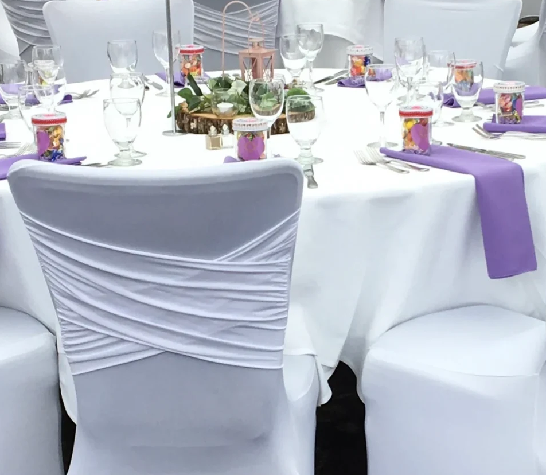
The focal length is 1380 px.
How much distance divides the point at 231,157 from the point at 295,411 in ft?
2.36

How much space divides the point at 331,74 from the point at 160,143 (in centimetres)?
108

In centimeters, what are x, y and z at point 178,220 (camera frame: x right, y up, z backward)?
(-14, 3, -211)

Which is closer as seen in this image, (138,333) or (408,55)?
(138,333)

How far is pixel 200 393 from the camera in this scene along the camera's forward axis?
7.61 feet

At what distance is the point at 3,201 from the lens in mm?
2835

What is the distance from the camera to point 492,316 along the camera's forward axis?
9.53 feet

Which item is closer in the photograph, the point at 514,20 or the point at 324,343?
the point at 324,343

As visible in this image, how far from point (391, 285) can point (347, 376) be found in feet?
4.10

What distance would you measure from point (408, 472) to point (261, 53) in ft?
3.59

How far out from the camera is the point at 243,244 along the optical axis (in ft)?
7.12

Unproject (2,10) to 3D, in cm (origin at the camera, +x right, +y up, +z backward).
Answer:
(-138, 115, -697)

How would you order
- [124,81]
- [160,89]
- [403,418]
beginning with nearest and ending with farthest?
[403,418]
[124,81]
[160,89]

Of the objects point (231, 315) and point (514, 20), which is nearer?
point (231, 315)

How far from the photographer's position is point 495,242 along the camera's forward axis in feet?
9.27

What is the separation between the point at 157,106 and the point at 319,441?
3.27 ft

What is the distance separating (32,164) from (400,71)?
1.48 m

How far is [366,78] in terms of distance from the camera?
370 cm

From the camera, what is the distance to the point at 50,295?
255 centimetres

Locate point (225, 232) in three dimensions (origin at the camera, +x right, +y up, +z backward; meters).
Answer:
(-0.07, 0.01, -2.14)

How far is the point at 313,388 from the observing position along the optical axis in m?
2.67

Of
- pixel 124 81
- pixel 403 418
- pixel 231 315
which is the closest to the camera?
pixel 231 315

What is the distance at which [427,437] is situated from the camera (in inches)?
106
